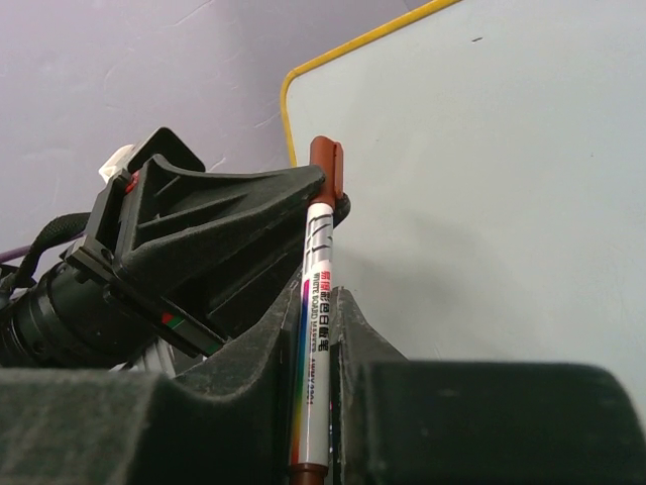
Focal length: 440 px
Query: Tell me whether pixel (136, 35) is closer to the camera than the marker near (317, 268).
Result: no
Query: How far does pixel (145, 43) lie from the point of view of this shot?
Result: 64.4cm
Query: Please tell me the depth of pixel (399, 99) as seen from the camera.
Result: 26.8cm
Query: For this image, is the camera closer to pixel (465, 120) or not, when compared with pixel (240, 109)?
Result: yes
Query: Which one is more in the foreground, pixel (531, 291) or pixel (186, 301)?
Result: pixel (186, 301)
